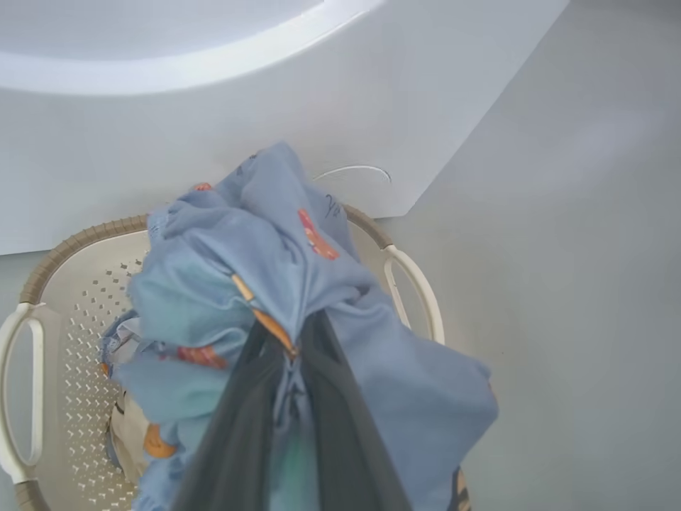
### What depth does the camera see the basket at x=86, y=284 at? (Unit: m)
0.255 metres

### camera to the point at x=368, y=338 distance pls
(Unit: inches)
4.0 inches

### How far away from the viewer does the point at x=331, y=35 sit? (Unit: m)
0.205 metres

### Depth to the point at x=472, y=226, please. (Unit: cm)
50.6 centimetres

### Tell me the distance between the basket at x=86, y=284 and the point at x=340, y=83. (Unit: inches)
9.7 inches

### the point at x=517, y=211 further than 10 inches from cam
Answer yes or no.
yes

